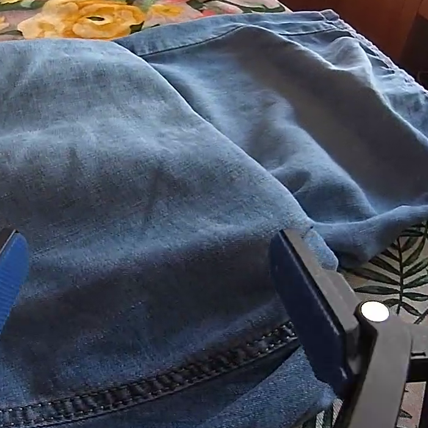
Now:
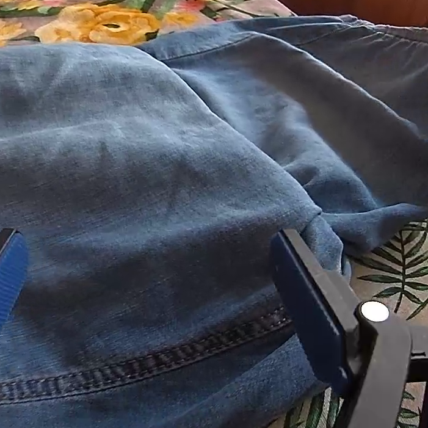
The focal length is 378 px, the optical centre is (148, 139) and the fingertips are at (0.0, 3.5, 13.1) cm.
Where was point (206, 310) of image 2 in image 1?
[185, 336]
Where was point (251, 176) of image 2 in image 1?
[236, 184]
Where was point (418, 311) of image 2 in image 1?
[417, 323]
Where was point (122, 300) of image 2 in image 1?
[94, 324]
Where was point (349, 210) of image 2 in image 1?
[344, 218]
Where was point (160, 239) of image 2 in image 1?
[134, 258]
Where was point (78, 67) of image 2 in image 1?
[47, 65]
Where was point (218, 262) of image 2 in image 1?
[198, 284]
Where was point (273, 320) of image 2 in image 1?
[260, 346]
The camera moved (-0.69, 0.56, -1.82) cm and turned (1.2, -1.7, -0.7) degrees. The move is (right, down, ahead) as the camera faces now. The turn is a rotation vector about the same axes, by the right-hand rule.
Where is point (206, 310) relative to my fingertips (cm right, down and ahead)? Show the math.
Match in image 1: (185, 336)
Lens distortion: too large to triangulate
Depth by eye ≈ 14.2 cm
Right of the camera ≈ 2.4 cm
Down from the camera ≈ 7.0 cm
Offset = (right, down, depth) - fingertips = (2.4, 7.0, 14.2) - (0.0, 3.5, 13.1) = (2.4, 3.5, 1.1) cm
Between the fingers? no
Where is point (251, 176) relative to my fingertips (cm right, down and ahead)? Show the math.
Match in image 1: (236, 184)
Lens distortion: small
Without the rotation = (236, 184) rotated by (-1.2, 1.7, 0.7) degrees = (248, 194)
Disparity in y = 194 - 176 = 18 px
Pixels from centre = 194 - 139 = 55 px
Depth = (focal length · move down - pixels from centre · move ahead) / disparity = (378 · 0.56 - 55 · (-1.82)) / 18 = (211.68 - (-100.1)) / 18 = 311.78 / 18 = 17.3 cm
Right of the camera ≈ 4.9 cm
Down from the camera ≈ 1.7 cm
Offset = (right, down, depth) - fingertips = (4.9, 1.7, 17.3) - (0.0, 3.5, 13.1) = (4.9, -1.8, 4.2) cm
Between the fingers? no
